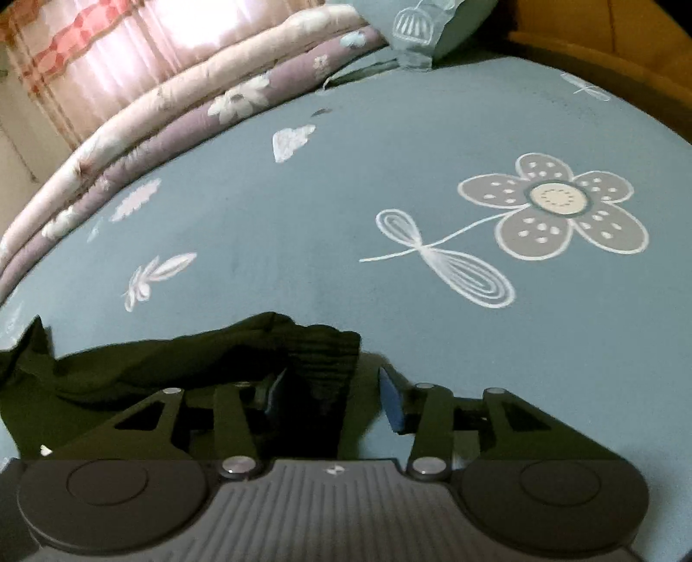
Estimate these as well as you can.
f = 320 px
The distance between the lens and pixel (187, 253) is 328 millimeters.
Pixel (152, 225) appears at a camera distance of 435 millimeters.
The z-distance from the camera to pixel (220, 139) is 626 millimeters.
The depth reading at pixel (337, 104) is 502 millimeters.
